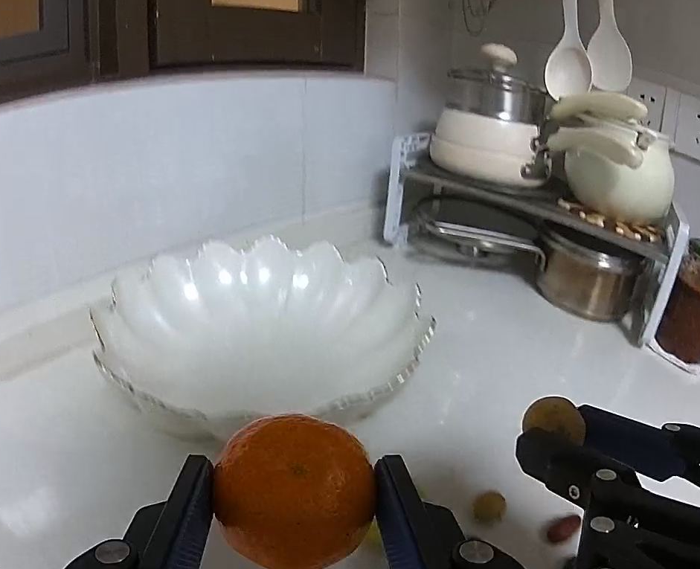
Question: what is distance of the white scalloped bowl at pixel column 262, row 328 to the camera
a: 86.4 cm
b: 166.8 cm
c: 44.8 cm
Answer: c

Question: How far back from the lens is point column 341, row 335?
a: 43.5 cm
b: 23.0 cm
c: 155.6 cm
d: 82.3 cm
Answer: a

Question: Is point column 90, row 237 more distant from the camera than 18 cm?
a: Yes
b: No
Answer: a

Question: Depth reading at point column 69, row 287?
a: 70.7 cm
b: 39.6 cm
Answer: b

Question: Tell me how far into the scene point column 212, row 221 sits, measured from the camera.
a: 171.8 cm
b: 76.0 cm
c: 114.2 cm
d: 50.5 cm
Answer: d

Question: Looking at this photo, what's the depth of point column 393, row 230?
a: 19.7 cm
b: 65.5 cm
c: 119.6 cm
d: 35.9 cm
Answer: b

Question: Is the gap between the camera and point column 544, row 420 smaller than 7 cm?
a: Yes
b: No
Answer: b

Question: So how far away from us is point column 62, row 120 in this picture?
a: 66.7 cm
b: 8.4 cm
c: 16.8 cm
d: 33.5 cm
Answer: d

